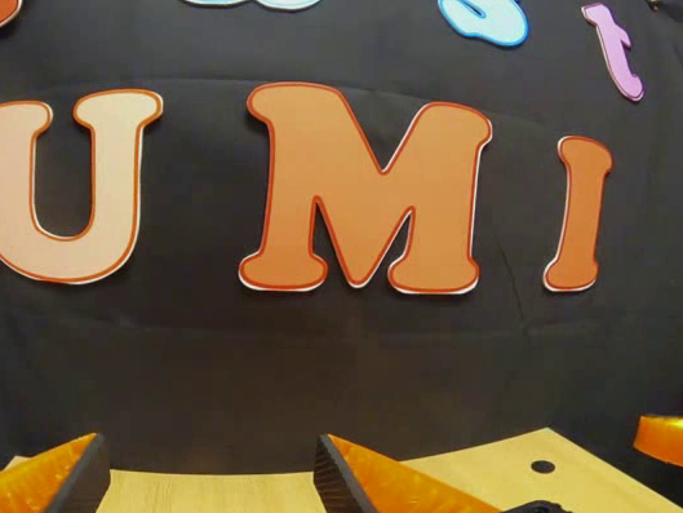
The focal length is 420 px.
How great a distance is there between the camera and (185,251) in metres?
0.560

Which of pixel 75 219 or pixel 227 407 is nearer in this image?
pixel 75 219

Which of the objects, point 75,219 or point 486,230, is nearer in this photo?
point 75,219

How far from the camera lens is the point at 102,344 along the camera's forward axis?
552 millimetres

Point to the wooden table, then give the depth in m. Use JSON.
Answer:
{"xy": [174, 508], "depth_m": 0.502}

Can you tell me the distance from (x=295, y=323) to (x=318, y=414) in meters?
0.194

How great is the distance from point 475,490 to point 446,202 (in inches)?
21.89

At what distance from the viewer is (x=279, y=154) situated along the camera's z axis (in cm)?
55.3

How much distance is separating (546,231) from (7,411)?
3.340 feet

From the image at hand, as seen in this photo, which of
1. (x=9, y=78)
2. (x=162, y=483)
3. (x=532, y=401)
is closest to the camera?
(x=9, y=78)

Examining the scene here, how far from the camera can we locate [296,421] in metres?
0.649

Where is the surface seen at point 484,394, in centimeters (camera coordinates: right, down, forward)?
(28.1, 27.5, 69.7)

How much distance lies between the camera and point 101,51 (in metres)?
0.479

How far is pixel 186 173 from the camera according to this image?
0.540m

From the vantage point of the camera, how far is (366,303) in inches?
24.76

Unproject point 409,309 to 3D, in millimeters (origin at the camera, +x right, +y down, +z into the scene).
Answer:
(111, 92, 646)

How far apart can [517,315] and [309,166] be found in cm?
44.7

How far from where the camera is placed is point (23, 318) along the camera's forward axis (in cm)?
51.5
